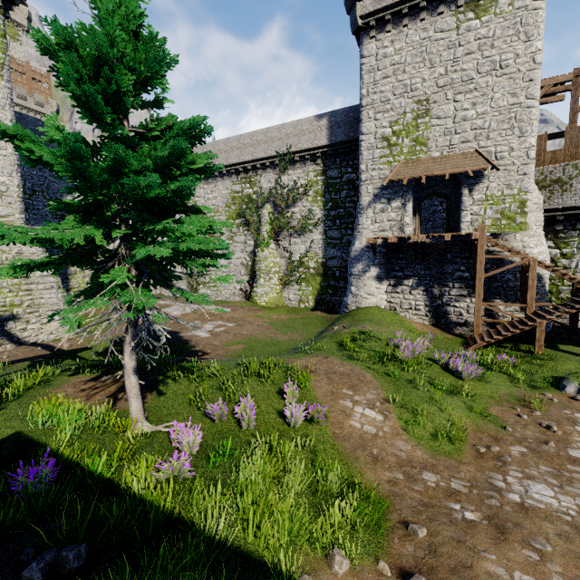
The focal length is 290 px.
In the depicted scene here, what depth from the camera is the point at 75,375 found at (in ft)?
33.6

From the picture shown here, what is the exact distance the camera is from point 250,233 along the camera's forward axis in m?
28.5

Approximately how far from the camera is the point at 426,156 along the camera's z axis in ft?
60.6

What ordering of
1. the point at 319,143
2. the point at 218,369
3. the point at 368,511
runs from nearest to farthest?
1. the point at 368,511
2. the point at 218,369
3. the point at 319,143

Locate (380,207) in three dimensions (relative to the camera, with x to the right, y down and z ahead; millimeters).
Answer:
(6228, -5728, 20031)

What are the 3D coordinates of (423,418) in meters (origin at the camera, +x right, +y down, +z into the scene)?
(3.87, 3.71, 8.40)

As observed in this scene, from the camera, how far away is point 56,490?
4461 millimetres

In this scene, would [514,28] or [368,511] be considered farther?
[514,28]

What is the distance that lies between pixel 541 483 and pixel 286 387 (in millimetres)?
6203

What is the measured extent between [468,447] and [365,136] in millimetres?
19243

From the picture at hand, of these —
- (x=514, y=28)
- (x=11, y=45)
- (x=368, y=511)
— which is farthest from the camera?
(x=11, y=45)

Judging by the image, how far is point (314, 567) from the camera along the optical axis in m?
3.93

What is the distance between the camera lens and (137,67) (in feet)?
21.6

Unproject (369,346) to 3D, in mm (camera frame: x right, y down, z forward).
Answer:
(3664, 2617, 13398)

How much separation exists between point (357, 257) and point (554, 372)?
39.3ft

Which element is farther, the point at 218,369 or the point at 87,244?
the point at 218,369

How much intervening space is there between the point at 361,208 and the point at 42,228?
18.7 meters

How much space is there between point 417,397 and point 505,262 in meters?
12.6

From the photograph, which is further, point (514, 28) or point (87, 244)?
point (514, 28)

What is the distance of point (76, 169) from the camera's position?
5.45 metres

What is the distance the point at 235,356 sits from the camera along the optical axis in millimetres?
14953

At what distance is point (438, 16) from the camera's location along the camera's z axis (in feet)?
57.4

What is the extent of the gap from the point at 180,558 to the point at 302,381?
6.30 metres
